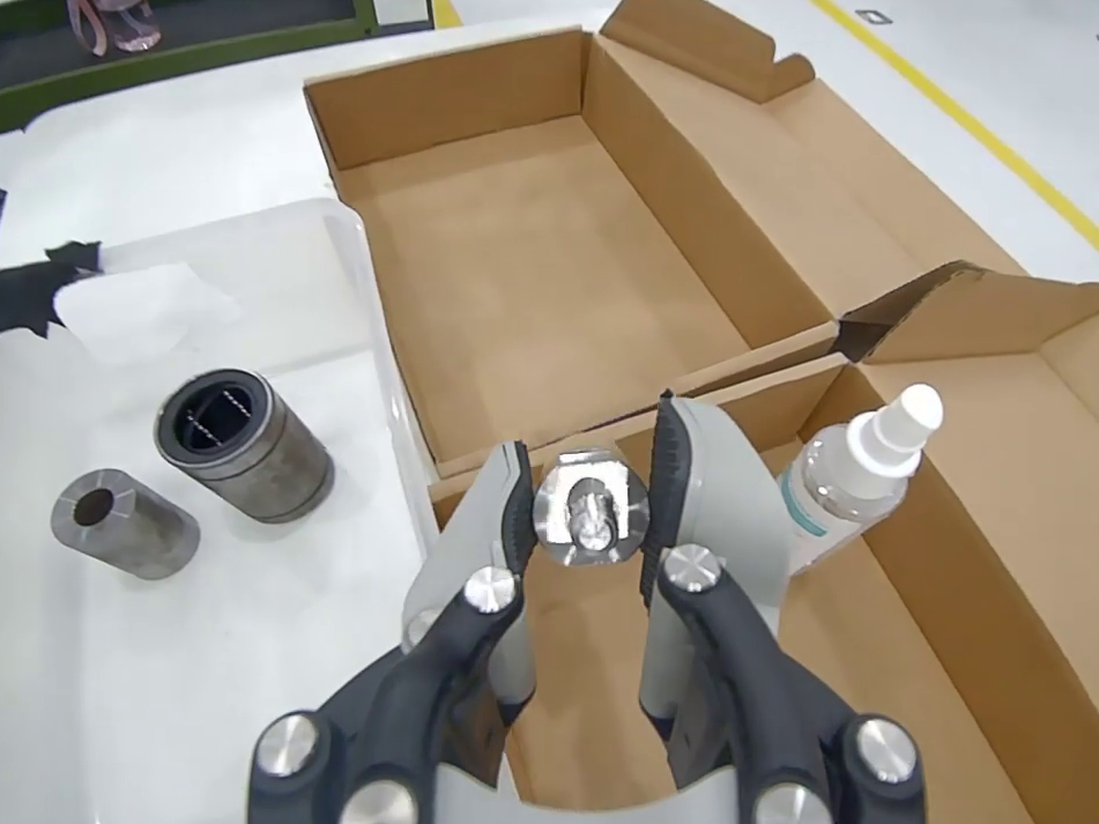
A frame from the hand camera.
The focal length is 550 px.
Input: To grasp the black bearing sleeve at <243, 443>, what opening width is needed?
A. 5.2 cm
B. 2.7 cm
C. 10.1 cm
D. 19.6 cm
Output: A
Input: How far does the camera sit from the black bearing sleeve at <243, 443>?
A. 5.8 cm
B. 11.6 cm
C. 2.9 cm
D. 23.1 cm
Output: D
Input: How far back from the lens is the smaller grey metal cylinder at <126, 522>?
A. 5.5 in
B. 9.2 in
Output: B
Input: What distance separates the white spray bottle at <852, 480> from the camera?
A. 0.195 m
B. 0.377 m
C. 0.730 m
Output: A
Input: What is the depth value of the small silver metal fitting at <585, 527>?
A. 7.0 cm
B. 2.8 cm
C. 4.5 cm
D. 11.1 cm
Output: D
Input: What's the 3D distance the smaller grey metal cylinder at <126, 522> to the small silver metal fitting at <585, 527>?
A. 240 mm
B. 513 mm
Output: A
